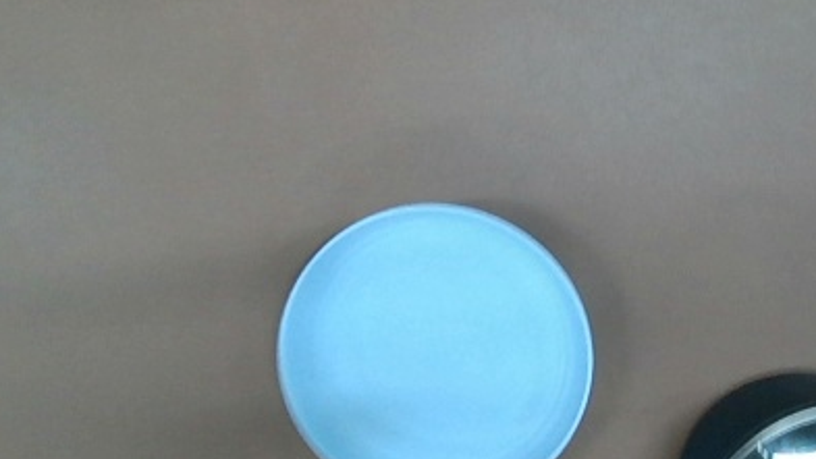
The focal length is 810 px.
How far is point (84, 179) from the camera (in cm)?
50.8
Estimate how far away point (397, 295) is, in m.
0.522
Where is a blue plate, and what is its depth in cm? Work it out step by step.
Position in the image: (434, 331)
Edges: (279, 356), (590, 356)
Span in pixels = 590 − 279 = 311 px
Real span ≈ 19.9 cm
Depth = focal length × real span / span in pixels = 810 × 19.9 / 311 = 51.8 cm
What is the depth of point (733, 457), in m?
0.437
